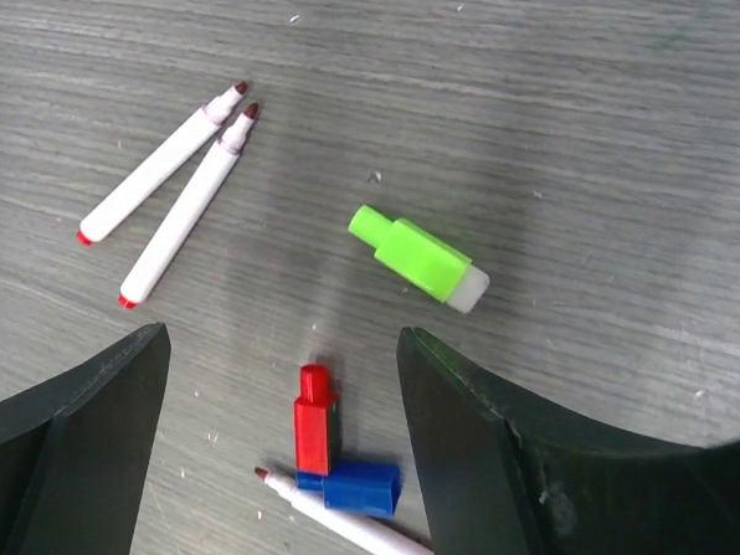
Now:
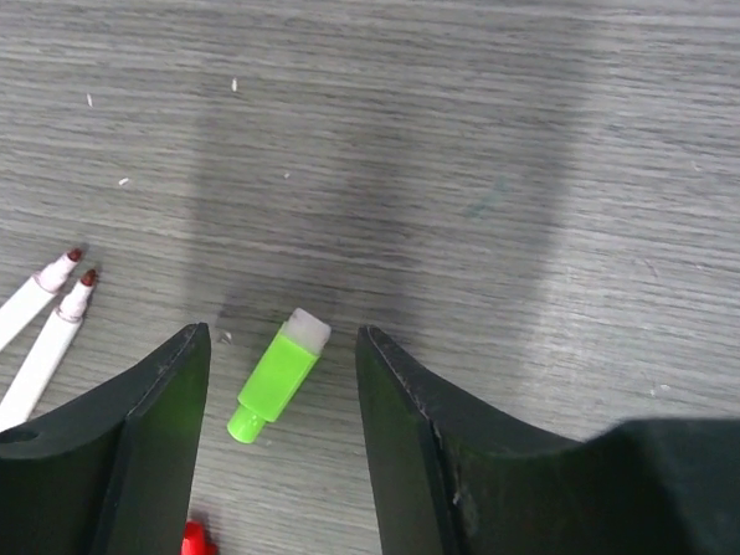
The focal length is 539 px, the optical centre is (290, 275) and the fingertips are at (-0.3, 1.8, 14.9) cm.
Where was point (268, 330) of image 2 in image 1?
[417, 172]
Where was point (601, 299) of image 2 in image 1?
out of view
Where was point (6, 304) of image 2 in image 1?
[171, 137]
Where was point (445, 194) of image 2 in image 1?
[634, 24]
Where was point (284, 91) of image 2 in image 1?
out of view
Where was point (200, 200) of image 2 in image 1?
[367, 36]
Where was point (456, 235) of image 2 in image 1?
[641, 70]
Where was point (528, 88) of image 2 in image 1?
out of view
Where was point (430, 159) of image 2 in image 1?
out of view
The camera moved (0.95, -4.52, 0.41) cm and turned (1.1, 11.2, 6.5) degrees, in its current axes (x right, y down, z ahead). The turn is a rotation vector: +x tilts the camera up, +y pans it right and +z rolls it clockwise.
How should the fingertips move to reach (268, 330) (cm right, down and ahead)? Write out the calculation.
Same point in image 1: (417, 172)
Lens distortion: small
With the camera's turn undone = (417, 172) rotated by (-1.1, -11.2, -6.5) degrees = (298, 178)
Parallax in y = 178 - 330 = -152 px
Pixels from centre = 178 - 275 = -97 px
Depth = (focal length · move down - pixels from centre · move ahead) / parallax = (539 · (-4.52) - (-97) · 0.41) / (-152) = (-2436.28 - (-39.77)) / (-152) = -2396.51 / (-152) = 15.8 cm
Right of the camera = (x - centre x) · depth / focal length = (268 - 290) · 15.8 / 539 = -0.6 cm
Down from the camera = (y - centre y) · depth / focal length = (330 - 275) · 15.8 / 539 = 1.6 cm
From the fingertips = (right, down, depth) - fingertips = (-0.6, 1.6, 15.8) - (-0.3, 1.8, 14.9) = (-0.3, -0.2, 0.9) cm
Would the fingertips close on that exact spot? maybe
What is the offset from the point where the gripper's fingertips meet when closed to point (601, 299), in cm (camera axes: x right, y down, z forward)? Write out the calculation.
Same point in image 1: out of view, so can't triangulate
Depth ≈ 13.7 cm
Right of the camera = (x - centre x) · depth / focal length = (601 - 290) · 13.7 / 539 = 7.9 cm
Down from the camera = (y - centre y) · depth / focal length = (299 - 275) · 13.7 / 539 = 0.6 cm
From the fingertips = (right, down, depth) - fingertips = (7.9, 0.6, 13.7) - (-0.3, 1.8, 14.9) = (8.2, -1.2, -1.2) cm
Would the fingertips close on that exact spot? no
